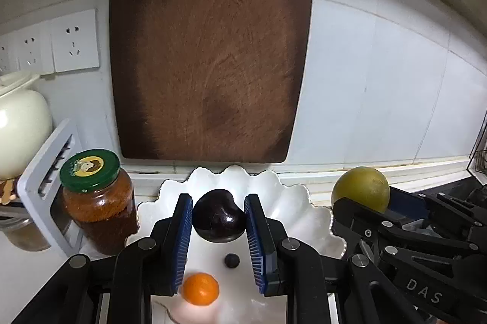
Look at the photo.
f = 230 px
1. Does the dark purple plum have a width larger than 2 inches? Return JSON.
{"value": false}
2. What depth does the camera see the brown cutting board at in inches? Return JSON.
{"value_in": 11}
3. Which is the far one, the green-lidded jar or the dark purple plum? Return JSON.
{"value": "green-lidded jar"}
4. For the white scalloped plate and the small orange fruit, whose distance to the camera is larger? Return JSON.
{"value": "white scalloped plate"}
